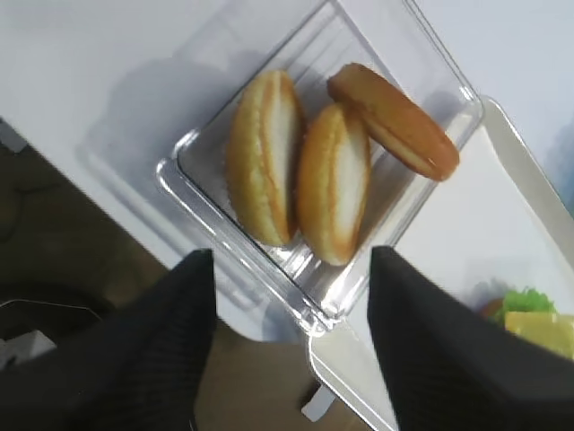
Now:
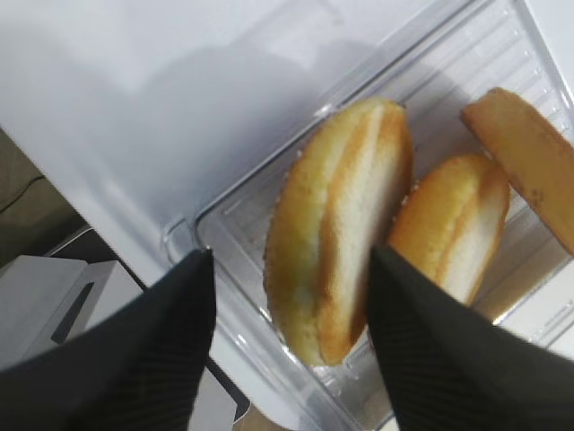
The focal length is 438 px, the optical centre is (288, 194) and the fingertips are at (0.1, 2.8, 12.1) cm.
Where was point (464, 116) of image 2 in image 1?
[329, 84]
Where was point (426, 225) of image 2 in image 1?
[319, 139]
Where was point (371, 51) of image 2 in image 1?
[264, 56]
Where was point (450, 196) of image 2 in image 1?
[328, 121]
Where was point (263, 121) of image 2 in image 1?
[201, 105]
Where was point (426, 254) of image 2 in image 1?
[323, 152]
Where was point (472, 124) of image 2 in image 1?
[334, 85]
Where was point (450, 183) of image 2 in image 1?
[327, 115]
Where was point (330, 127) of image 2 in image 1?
[253, 84]
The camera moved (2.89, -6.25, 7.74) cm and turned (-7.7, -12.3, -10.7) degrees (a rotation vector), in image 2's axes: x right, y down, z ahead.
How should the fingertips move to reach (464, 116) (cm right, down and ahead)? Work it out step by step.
Match in image 1: (329, 84)
Lens distortion: small
Corrected for the turn = (329, 84) rotated by (7.7, 12.3, 10.7) degrees = (459, 31)
Disparity in y = 31 - 116 = -85 px
Pixels from centre = 31 - 194 = -163 px
Depth = (focal length * move down - pixels from centre * move ahead) / disparity = (438 * (-6.25) - (-163) * 7.74) / (-85) = (-2737.5 - (-1261.62)) / (-85) = -1475.88 / (-85) = 17.4 cm
Right of the camera = (x - centre x) * depth / focal length = (464 - 288) * 17.4 / 438 = 7.0 cm
Down from the camera = (y - centre y) * depth / focal length = (116 - 194) * 17.4 / 438 = -3.1 cm
From the fingertips = (right, down, depth) - fingertips = (7.0, -3.1, 17.4) - (0.1, 2.8, 12.1) = (6.9, -5.9, 5.3) cm
Between the fingers? no
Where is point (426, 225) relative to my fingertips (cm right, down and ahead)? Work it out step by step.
Match in image 1: (319, 139)
Lens distortion: small
Corrected for the turn = (319, 139) rotated by (7.7, 12.3, 10.7) degrees = (435, 91)
Disparity in y = 91 - 225 = -134 px
Pixels from centre = 91 - 194 = -103 px
Depth = (focal length * move down - pixels from centre * move ahead) / disparity = (438 * (-6.25) - (-103) * 7.74) / (-134) = (-2737.5 - (-797.22)) / (-134) = -1940.28 / (-134) = 14.5 cm
Right of the camera = (x - centre x) * depth / focal length = (426 - 288) * 14.5 / 438 = 4.6 cm
Down from the camera = (y - centre y) * depth / focal length = (225 - 194) * 14.5 / 438 = 1.0 cm
From the fingertips = (right, down, depth) - fingertips = (4.6, 1.0, 14.5) - (0.1, 2.8, 12.1) = (4.5, -1.8, 2.4) cm
Between the fingers? no
